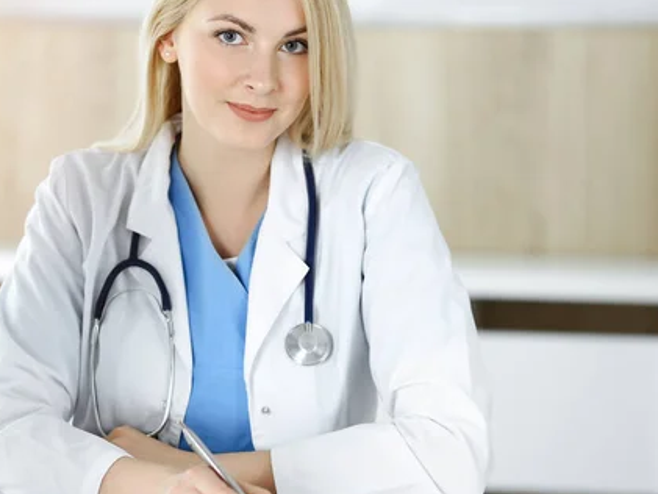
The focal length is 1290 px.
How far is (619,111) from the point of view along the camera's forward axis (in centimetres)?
314

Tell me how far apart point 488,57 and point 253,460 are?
6.50ft

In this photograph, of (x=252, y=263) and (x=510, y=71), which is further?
(x=510, y=71)

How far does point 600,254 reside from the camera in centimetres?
319

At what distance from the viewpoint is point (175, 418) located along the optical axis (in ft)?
5.13

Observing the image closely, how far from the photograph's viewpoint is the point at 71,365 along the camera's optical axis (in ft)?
5.12

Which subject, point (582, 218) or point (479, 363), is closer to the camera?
point (479, 363)

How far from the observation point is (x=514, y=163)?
10.5 feet

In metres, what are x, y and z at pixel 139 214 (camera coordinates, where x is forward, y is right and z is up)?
(1.62, -0.24, 0.04)

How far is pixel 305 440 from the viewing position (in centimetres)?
140

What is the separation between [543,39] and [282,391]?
184 centimetres

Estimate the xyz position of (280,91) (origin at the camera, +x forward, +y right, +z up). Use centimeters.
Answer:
(156, -6, 19)

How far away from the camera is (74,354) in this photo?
1569mm

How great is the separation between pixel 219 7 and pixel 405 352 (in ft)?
1.54

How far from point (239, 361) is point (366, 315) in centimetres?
17

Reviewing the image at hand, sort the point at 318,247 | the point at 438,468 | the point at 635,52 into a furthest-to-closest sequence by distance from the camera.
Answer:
1. the point at 635,52
2. the point at 318,247
3. the point at 438,468

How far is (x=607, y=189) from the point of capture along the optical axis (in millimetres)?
3165

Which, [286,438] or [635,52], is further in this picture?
[635,52]

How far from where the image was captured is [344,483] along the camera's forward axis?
1.34 meters

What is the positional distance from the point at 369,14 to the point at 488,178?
50 cm

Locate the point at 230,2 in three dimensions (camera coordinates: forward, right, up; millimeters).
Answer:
(1541, -118, 292)

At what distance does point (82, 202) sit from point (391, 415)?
0.48m

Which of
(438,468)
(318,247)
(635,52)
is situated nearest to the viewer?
(438,468)
